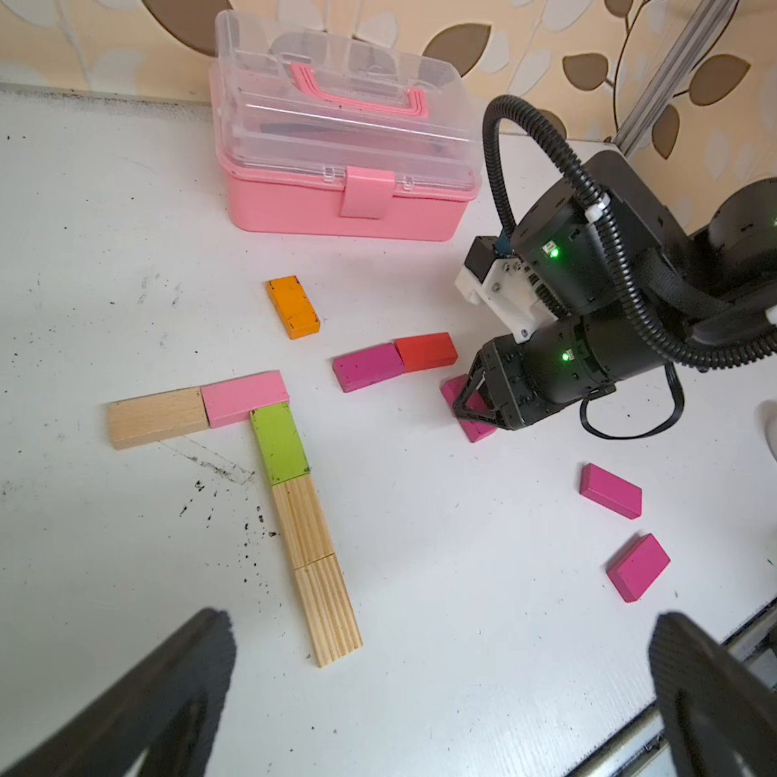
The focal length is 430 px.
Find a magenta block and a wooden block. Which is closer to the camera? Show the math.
Magenta block: at (603, 487), depth ≈ 41.3 cm
Wooden block: at (146, 419), depth ≈ 31.0 cm
Comparison: 31.0 < 41.3
Answer: wooden block
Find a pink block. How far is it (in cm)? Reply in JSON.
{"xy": [638, 568], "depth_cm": 38.4}
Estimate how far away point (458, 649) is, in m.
0.32
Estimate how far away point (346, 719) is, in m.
0.27
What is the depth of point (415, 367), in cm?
41.5
